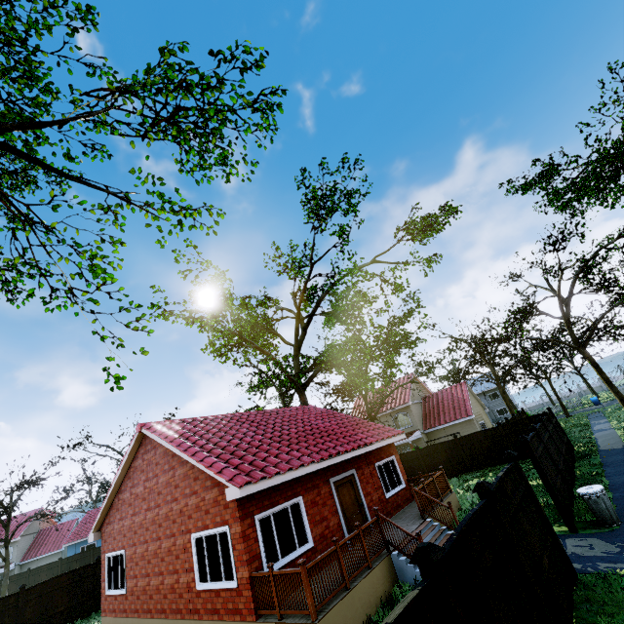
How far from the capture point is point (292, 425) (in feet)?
47.8

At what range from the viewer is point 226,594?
27.4 ft

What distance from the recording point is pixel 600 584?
6305mm

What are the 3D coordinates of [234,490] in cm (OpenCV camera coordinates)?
(-208, 479, 836)

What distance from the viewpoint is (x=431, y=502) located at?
37.4ft

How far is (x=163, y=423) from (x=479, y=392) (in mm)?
62928

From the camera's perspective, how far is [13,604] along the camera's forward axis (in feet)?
50.1

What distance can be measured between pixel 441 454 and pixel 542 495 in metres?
10.6

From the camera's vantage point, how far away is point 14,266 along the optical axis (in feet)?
49.4

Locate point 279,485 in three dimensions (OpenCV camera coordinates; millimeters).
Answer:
(-1042, 5521, 9953)

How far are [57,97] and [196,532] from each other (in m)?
20.3

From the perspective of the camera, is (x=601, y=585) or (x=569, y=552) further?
(x=569, y=552)

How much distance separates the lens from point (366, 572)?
834 cm

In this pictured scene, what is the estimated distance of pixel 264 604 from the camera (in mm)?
7633

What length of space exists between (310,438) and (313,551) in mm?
4009

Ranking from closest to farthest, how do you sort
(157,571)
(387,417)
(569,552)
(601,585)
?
(601,585), (569,552), (157,571), (387,417)

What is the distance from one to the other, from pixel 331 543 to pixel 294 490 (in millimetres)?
2118

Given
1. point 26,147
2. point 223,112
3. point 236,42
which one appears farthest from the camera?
point 26,147

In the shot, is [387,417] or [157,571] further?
[387,417]

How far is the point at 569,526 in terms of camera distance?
8781 mm

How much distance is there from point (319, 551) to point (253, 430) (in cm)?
500

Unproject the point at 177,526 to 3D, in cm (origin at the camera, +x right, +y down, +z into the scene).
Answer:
(-440, 706, 1025)
